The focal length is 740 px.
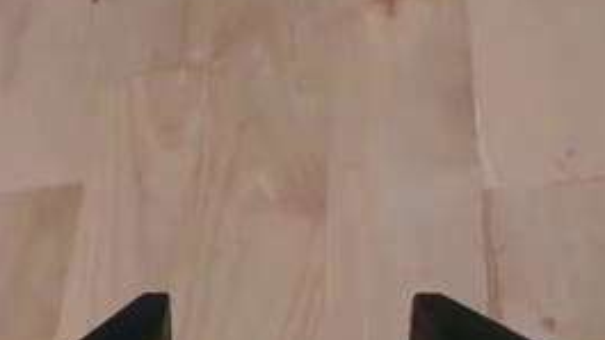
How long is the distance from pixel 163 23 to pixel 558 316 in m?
0.184

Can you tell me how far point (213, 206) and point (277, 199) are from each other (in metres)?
0.023

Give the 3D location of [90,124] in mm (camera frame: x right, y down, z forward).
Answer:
(-83, -18, 282)

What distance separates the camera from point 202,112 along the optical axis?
0.883 feet

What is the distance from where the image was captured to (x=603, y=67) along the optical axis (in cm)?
23.3

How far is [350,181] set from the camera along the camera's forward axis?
238 millimetres

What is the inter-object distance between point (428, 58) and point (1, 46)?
7.41 inches

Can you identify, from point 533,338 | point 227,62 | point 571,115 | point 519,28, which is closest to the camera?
point 533,338

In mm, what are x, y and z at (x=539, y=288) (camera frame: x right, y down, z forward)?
(63, 32, 206)

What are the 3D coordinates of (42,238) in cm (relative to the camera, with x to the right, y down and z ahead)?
(-9.6, 2.5, 26.2)

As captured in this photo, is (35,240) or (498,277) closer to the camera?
(498,277)

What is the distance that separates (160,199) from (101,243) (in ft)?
0.085

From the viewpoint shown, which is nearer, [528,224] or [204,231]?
[528,224]

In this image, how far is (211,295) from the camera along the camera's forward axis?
23.2 cm

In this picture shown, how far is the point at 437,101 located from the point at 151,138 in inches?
4.03

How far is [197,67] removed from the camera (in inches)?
11.02

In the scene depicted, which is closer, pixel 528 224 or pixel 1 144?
pixel 528 224

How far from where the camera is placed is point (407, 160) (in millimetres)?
236

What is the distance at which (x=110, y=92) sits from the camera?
28.7 cm

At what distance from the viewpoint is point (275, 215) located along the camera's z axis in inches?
9.43

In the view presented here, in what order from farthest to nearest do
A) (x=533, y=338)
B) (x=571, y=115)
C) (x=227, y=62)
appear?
1. (x=227, y=62)
2. (x=571, y=115)
3. (x=533, y=338)

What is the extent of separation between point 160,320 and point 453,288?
13.4cm

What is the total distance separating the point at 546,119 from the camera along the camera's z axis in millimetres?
230
